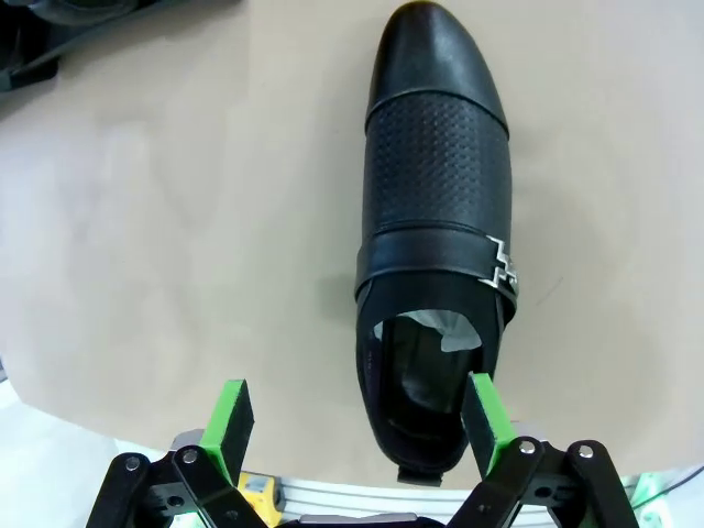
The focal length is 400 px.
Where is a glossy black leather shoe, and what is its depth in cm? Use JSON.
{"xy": [436, 292], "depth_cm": 17.7}
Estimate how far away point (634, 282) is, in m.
0.235
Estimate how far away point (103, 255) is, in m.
0.323
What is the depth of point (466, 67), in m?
0.197
